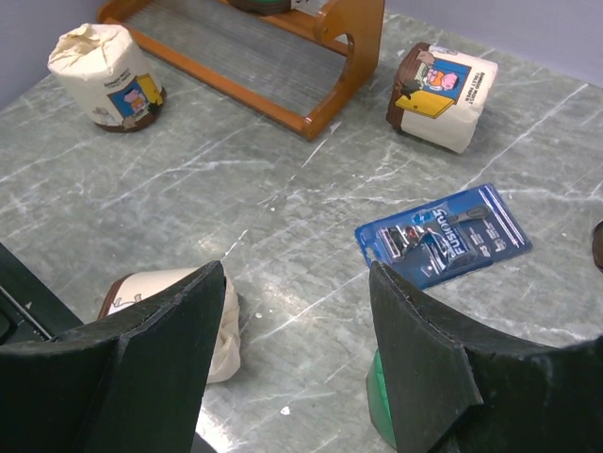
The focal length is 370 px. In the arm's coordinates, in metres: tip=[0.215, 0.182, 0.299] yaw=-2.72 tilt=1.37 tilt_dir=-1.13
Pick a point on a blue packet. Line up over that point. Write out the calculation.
Blue packet: at (438, 241)
Going straight down, the gripper lands at: (328, 367)
Error right in the picture ≈ 0.134 m
Error up in the picture ≈ 0.137 m
Picture right, in the arm's axes = (cos(yaw), sin(yaw)) = (cos(-2.72), sin(-2.72)) = (-0.912, -0.409)
Picture up, in the arm's axes = (-sin(yaw), cos(yaw)) = (0.409, -0.912)
Move = error right * picture right + error up * picture up = 0.134 * (-0.912, -0.409) + 0.137 * (0.409, -0.912) = (-0.066, -0.180) m
Goal = tip + move = (0.215, 0.182) + (-0.066, -0.180) = (0.149, 0.002) m
Distance to move = sqrt((-0.066)^2 + (-0.180)^2) = 0.192 m
Lined up before the move (within 0.02 m)? 0.192 >= 0.02, so no
